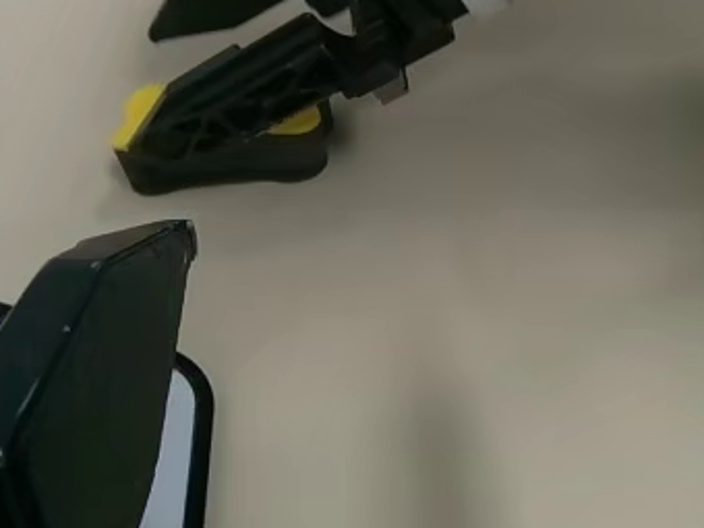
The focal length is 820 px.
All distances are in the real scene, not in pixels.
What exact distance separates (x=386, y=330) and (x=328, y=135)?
80mm

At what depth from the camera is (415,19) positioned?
0.696 feet

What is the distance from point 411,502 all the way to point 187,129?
129 mm

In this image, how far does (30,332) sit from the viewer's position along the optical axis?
7.0 cm

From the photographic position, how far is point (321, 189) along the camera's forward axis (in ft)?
0.841

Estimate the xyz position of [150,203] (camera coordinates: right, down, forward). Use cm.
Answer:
(-6.5, -2.0, 26.8)

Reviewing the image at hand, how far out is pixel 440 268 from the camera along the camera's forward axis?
227mm

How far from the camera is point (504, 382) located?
0.201m

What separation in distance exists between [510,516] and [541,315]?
0.175 feet

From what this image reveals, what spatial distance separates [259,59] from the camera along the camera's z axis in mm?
227

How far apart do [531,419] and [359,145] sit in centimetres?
11.1

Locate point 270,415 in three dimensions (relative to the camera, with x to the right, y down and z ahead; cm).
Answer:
(-2.0, 3.7, 20.6)

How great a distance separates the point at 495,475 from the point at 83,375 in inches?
5.24

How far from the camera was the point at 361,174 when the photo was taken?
257 mm

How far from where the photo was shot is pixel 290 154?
255 mm

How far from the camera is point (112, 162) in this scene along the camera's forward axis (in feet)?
0.935

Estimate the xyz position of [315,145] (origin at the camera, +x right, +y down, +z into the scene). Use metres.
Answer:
(-0.011, -0.037, 0.256)
